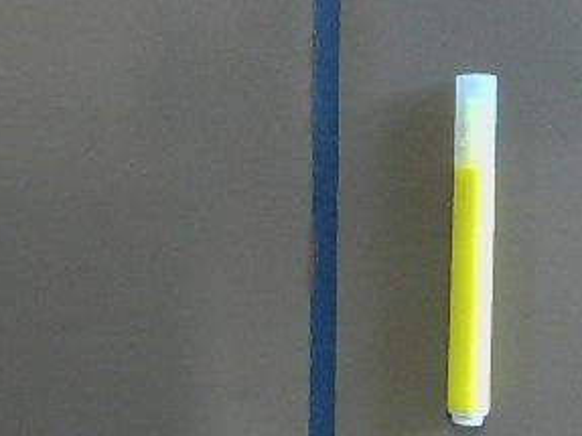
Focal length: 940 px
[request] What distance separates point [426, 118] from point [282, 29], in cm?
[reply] 6.6 centimetres.
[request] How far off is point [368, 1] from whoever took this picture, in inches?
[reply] 14.2 inches.
